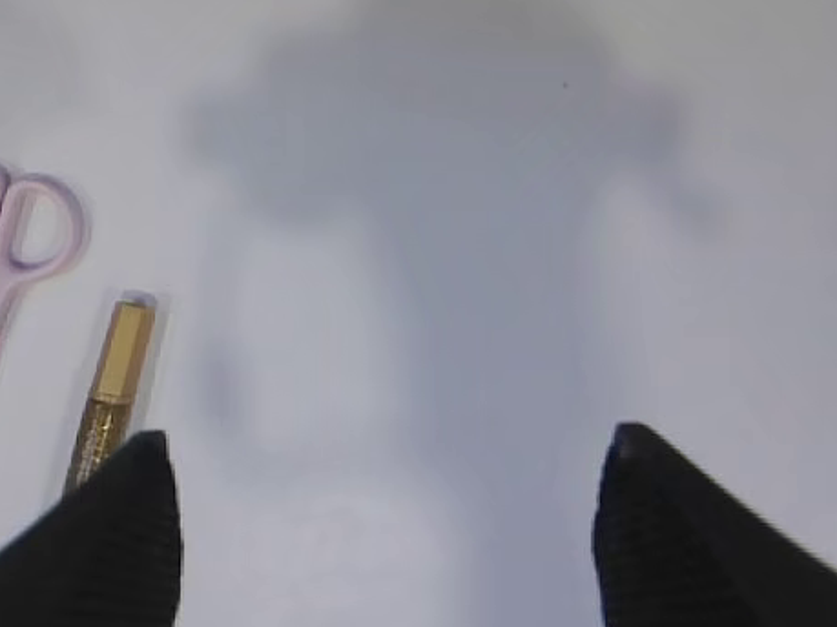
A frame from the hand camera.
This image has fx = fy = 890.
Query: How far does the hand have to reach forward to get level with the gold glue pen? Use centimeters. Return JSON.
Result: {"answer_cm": 15.2}
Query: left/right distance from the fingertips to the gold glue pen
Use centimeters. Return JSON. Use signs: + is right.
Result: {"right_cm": -8.6}
